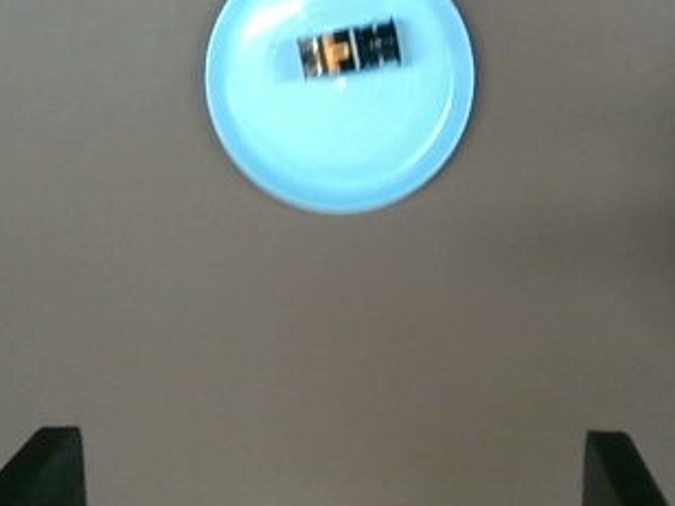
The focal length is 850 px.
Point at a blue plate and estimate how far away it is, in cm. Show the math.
Pixel: (349, 141)
Edges: (207, 76), (474, 76)
Span in the image = 474 - 207 = 267 px
Actual span: about 18.4 cm
Distance = focal length * actual span / span in the image = 850 * 18.4 / 267 = 58.6 cm
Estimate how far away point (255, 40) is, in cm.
58.7
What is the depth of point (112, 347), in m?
0.628
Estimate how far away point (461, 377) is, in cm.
62.6
